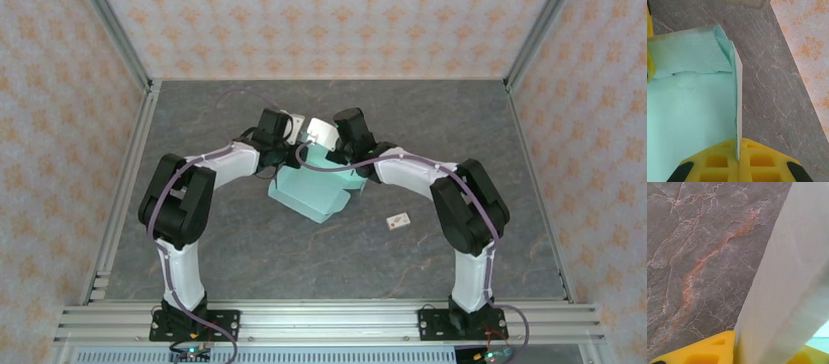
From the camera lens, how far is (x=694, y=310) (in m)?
0.136

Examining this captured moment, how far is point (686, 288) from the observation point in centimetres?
13.8

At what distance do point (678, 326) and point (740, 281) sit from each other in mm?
51

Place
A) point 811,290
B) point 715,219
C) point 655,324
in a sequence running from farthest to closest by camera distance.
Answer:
1. point 715,219
2. point 655,324
3. point 811,290

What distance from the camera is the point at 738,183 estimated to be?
0.160 meters

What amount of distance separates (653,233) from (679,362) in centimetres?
10.2

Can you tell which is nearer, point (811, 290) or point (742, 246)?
point (811, 290)

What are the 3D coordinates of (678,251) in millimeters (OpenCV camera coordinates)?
(-41, -15, 142)

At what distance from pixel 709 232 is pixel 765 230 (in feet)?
0.142

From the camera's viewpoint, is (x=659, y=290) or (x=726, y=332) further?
(x=659, y=290)

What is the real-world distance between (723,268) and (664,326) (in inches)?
2.11

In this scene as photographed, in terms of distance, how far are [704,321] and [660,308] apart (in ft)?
0.097

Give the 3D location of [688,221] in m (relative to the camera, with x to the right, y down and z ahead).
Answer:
(-0.036, -0.037, 0.147)

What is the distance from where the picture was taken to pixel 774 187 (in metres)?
0.165

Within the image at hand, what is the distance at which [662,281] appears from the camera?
5.36 inches

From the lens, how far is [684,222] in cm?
14.7

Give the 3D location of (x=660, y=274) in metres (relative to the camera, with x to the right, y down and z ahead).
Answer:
(-0.052, 0.001, 0.137)

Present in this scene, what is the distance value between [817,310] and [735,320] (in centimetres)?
10.2

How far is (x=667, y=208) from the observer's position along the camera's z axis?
146 millimetres

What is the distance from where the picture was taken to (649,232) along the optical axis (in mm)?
141

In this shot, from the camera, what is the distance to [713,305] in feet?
0.456

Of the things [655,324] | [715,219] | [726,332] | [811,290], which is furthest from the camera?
[715,219]

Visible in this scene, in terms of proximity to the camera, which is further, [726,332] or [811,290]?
[726,332]
